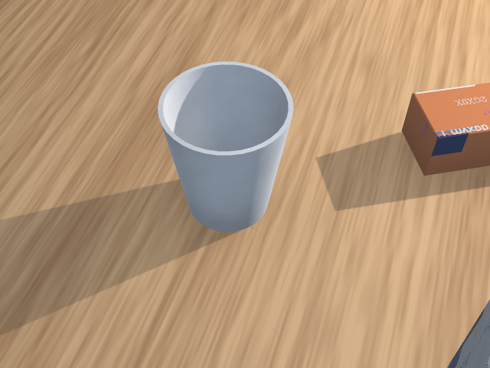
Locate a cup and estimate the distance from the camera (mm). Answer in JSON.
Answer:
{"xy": [226, 123], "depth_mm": 423}

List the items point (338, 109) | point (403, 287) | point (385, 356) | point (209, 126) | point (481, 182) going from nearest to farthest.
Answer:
point (385, 356)
point (403, 287)
point (209, 126)
point (481, 182)
point (338, 109)

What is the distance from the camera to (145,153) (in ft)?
1.525

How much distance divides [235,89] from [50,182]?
153 mm

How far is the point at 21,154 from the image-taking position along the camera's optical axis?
1.522 feet

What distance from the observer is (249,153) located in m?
0.345

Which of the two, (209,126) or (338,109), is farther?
(338,109)

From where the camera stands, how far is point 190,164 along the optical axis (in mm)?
361

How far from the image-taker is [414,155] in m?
0.463

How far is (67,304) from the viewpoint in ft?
1.260

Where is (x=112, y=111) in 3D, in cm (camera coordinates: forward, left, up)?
(49.4, 10.6, 5.8)

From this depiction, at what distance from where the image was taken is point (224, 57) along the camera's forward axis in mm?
538

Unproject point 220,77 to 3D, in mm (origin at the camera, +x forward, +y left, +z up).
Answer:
(397, 16, 69)

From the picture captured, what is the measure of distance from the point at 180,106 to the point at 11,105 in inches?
7.10

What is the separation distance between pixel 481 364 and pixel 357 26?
1.490ft

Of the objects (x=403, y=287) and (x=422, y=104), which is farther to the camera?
(x=422, y=104)

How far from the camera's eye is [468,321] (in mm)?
378

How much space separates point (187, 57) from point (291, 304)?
251 millimetres
